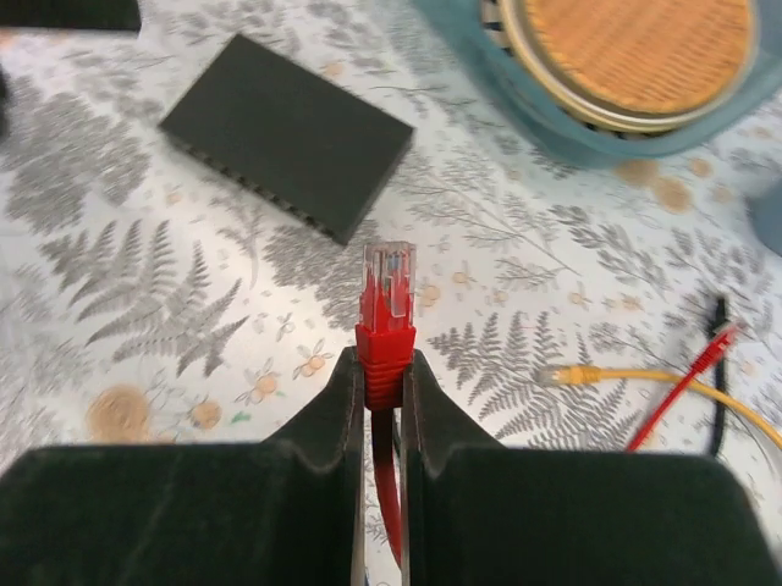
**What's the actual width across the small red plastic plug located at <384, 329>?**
Approximately 1.4 cm

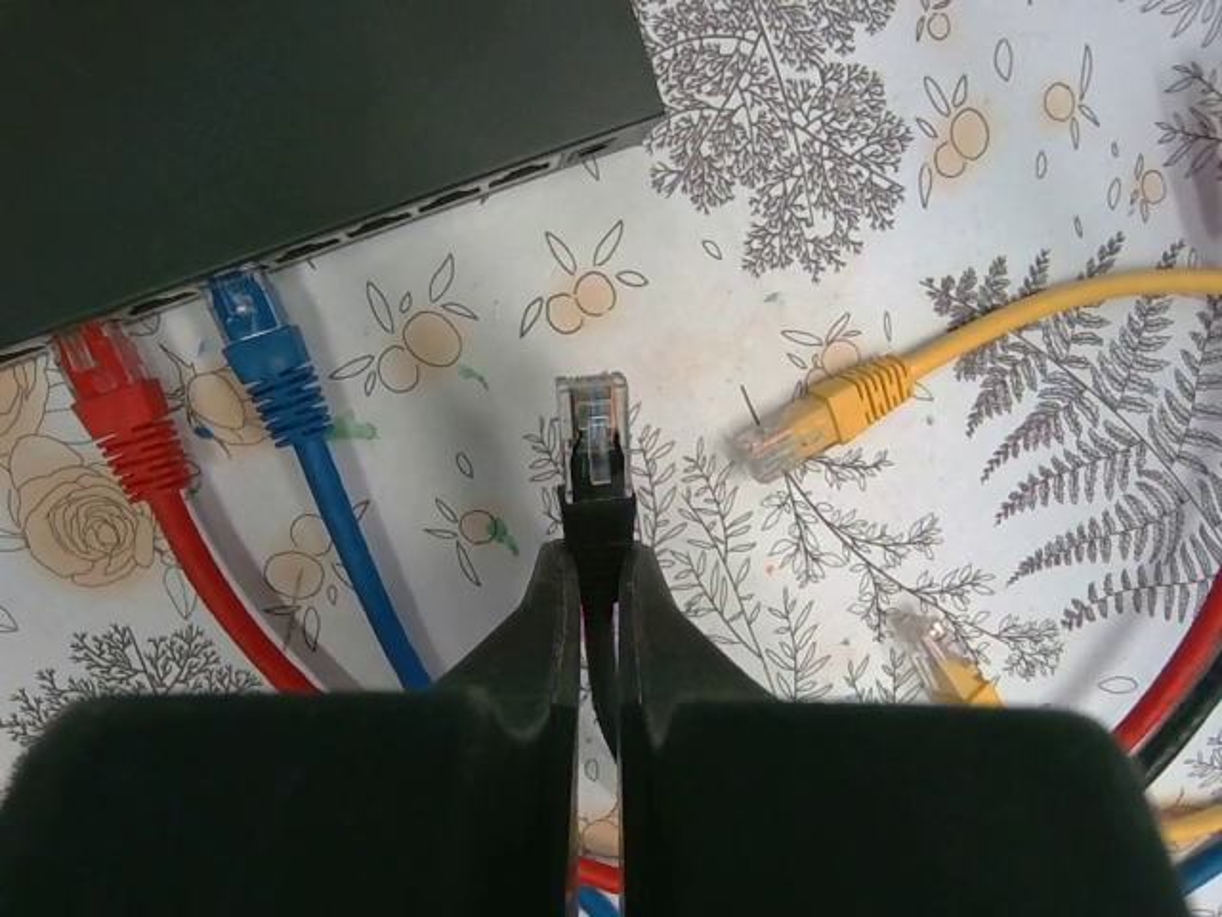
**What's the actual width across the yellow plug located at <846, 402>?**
Approximately 1.5 cm

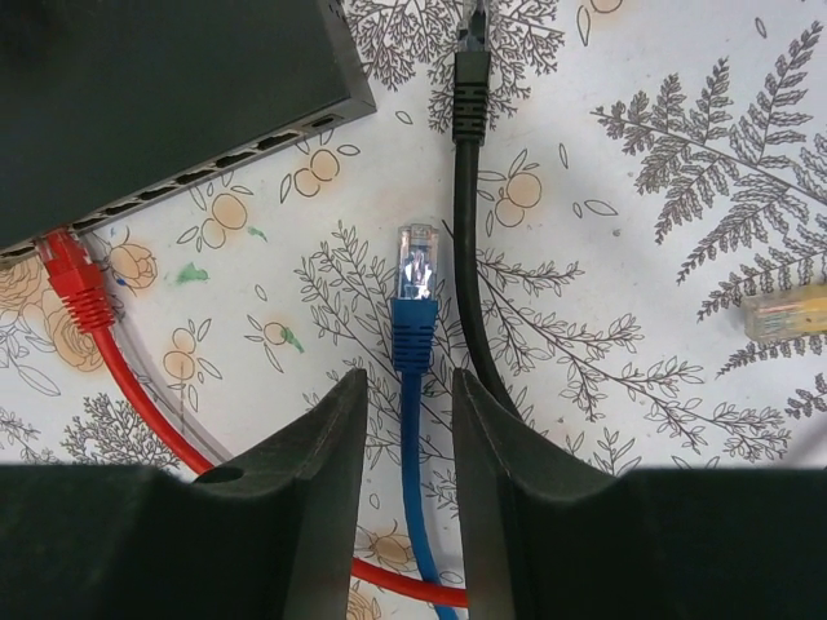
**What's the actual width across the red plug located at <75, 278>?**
Approximately 1.5 cm

